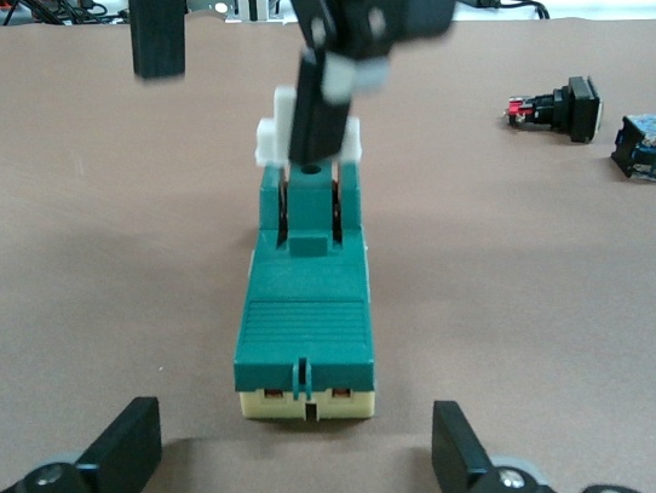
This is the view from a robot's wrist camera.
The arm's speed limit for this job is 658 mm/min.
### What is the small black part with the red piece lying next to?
Another small black boxy part

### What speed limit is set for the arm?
The arm's speed limit is 658 mm/min.

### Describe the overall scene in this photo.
A teal and cream plastic device with white parts at its far end sits on a plain brownish surface, with a black mechanical arm part reaching over it. Two small, mostly black components lie off to the right. Black gripper parts show at the bottom corners, and cables run along the top edge.

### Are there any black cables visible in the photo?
Yes, there are some black cables along the top edge.

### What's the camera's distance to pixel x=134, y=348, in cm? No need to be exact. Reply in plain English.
Maybe 18 cm.

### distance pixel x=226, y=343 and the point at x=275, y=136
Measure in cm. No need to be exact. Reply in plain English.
~9 cm

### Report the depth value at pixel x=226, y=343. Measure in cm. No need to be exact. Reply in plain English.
It's roughly 18 cm from the lens.

